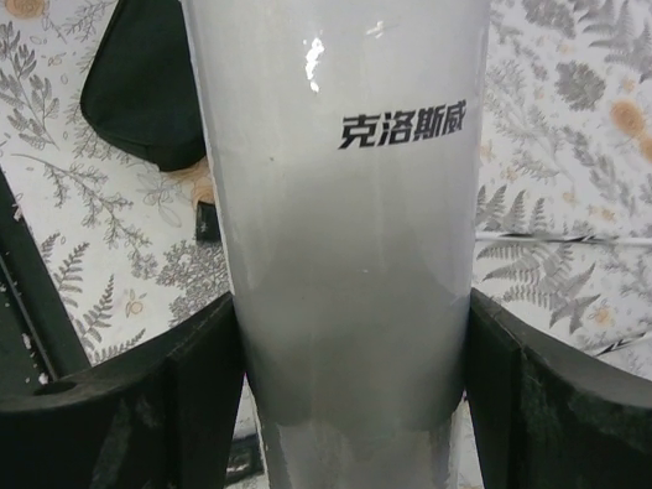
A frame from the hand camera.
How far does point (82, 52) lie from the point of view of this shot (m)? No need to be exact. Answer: 0.38
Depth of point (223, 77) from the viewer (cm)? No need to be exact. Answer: 8
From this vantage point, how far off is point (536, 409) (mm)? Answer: 81
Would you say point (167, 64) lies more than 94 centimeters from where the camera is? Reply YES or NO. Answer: NO
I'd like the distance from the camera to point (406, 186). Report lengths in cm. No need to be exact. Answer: 9
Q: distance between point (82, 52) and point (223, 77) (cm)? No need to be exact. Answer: 36
